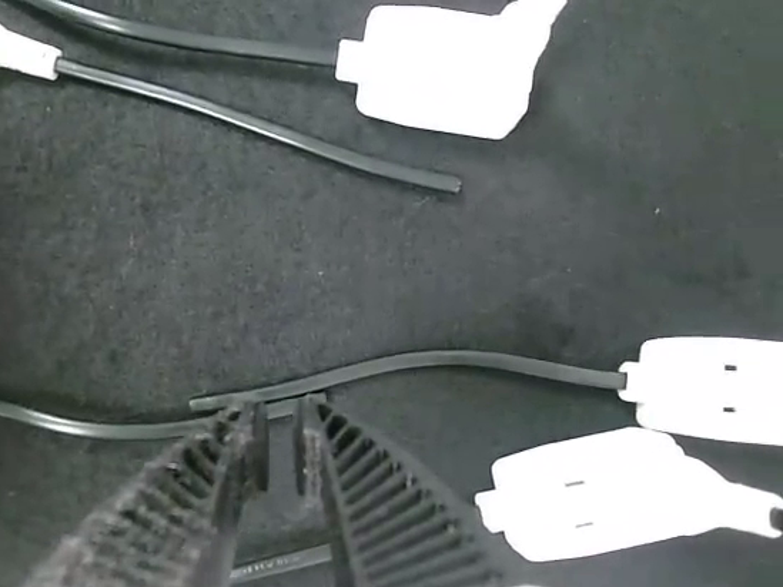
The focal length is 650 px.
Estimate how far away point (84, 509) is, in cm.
19.6
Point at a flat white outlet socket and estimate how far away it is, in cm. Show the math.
Location: (710, 392)
Edges: (700, 437), (704, 337)
Size in the image = √((704 − 700)² + (437 − 337)²) = 100 px
Physical size ≈ 2.8 cm
Depth = focal length × physical size / size in the image = 650 × 2.8 / 100 = 18.2 cm
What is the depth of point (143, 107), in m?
0.204
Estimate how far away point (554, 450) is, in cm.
19.1
